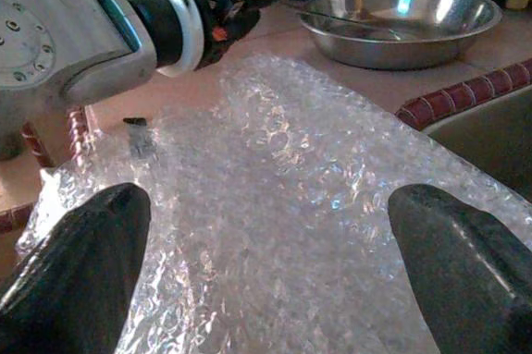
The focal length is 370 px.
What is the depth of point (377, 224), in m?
0.130
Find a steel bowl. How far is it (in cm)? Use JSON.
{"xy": [417, 28], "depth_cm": 35.2}
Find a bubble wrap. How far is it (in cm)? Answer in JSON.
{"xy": [273, 301], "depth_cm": 11.9}
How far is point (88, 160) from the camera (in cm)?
20.6
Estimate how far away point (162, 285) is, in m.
0.132
